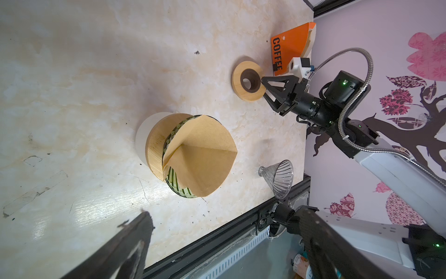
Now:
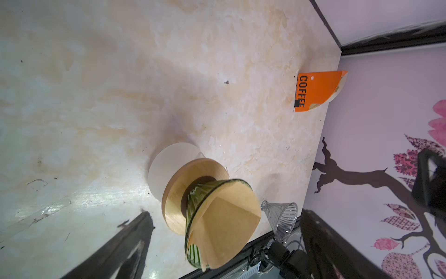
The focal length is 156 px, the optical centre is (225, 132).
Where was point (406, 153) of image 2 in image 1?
[391, 94]
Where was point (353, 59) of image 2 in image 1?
[327, 16]
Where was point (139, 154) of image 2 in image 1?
[123, 127]
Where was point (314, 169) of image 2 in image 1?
[309, 133]
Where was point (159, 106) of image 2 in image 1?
[133, 80]
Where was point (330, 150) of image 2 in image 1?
hidden
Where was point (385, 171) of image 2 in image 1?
[374, 116]
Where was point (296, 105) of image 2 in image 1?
[275, 69]
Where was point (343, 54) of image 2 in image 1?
[316, 14]
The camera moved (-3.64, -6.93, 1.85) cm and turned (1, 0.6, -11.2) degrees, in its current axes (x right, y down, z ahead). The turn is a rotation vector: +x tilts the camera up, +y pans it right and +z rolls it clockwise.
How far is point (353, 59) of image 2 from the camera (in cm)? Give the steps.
Same point in image 1: (327, 16)
Lens distortion: small, but non-square pixels can throw off triangulation
Depth by eye ≈ 69.0 cm
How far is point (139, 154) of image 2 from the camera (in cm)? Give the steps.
Same point in image 1: (123, 127)
Lens distortion: small
With the camera's turn undone = (123, 127) rotated by (-1, -0.6, 11.2) degrees = (123, 110)
Shift in y = 110 − 154 = -44 px
Pixels from centre = 110 − 132 = -22 px
Depth = (focal length × move down − pixels from centre × move ahead) ÷ shift = (156 × (-6.93) − (-22) × 1.85) ÷ (-44) = (-1081.08 − (-40.7)) ÷ (-44) = -1040.38 ÷ (-44) = 23.6 cm
